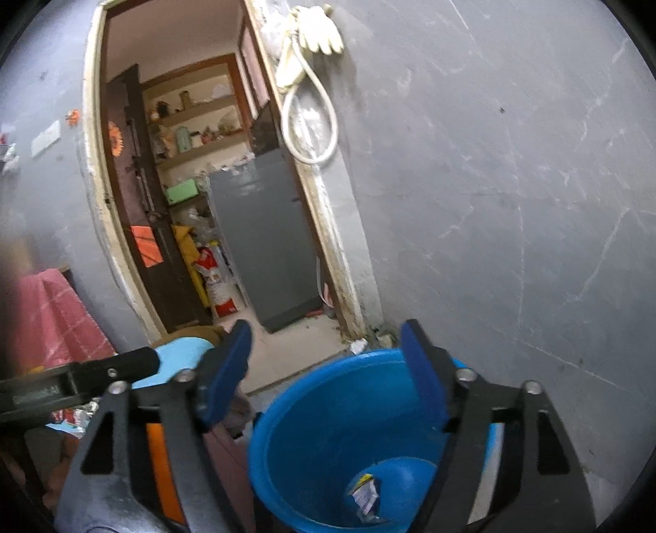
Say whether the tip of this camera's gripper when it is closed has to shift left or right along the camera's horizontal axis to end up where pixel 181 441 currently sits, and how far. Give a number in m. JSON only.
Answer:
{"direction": "left", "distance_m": 0.039}

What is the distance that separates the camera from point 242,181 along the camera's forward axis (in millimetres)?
1068

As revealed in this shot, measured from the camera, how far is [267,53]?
0.66 m

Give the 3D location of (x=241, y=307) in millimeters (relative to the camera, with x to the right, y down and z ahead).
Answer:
(-570, 323, 1671)

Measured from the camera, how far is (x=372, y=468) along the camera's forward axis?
356mm

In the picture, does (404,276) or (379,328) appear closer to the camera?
(404,276)

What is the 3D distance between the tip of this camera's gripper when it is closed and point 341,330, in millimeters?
986

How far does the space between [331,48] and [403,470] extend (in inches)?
38.25

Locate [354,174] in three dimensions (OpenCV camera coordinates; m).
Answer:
(0.102, -0.283, 0.788)

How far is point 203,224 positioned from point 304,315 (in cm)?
95.1

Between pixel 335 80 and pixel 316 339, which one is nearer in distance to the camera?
pixel 335 80

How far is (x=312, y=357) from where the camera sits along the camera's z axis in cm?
100.2

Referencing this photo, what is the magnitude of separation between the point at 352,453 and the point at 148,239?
157.7 cm

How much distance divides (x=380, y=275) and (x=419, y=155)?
49.0 cm

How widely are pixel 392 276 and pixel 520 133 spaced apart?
2.026 feet

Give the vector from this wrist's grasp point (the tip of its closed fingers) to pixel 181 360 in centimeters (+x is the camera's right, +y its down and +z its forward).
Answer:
(-16.2, 7.5, 10.7)

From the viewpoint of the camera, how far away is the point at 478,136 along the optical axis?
0.34 m

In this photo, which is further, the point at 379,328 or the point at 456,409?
the point at 379,328

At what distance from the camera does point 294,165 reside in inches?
33.04

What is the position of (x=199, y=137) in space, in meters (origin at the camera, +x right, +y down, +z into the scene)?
(-1.020, -1.017, 1.717)

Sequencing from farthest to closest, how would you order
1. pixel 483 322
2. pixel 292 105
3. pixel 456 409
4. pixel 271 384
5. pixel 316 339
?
pixel 316 339 → pixel 271 384 → pixel 292 105 → pixel 483 322 → pixel 456 409

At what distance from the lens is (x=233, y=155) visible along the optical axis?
1882 millimetres

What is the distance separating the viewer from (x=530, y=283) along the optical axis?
338mm

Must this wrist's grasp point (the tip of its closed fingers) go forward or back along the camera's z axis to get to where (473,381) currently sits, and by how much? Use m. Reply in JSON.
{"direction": "back", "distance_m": 0.060}

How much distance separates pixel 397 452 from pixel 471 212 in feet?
1.58

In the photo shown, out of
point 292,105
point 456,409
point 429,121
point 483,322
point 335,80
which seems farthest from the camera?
point 292,105

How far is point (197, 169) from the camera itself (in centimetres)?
177.6
